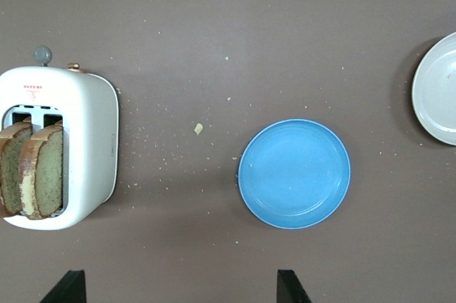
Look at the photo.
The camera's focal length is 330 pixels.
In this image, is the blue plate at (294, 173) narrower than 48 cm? Yep.
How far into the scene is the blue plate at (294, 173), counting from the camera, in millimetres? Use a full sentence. The blue plate at (294, 173) appears at a camera distance of 589 mm.
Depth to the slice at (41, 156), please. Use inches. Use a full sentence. Relative to the camera, the slice at (41, 156) sits at a depth of 14.5 in.
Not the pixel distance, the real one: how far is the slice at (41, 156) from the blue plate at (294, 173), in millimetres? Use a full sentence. The segment joining the slice at (41, 156) and the blue plate at (294, 173) has a length of 415 mm.
